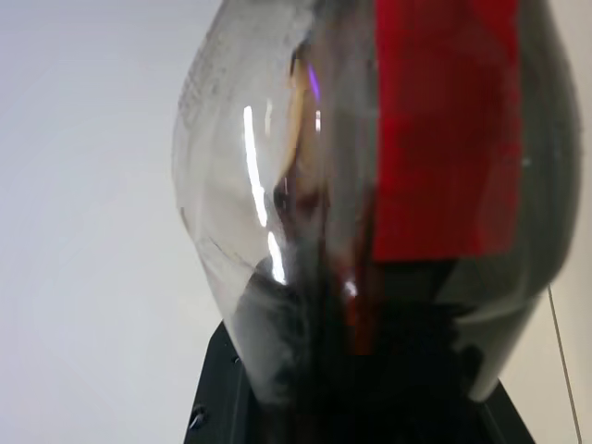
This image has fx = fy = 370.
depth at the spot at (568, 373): 27.7 cm
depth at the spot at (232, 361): 7.1 cm
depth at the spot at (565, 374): 27.9 cm
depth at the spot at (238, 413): 6.6 cm
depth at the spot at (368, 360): 6.2 cm
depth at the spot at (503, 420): 7.1 cm
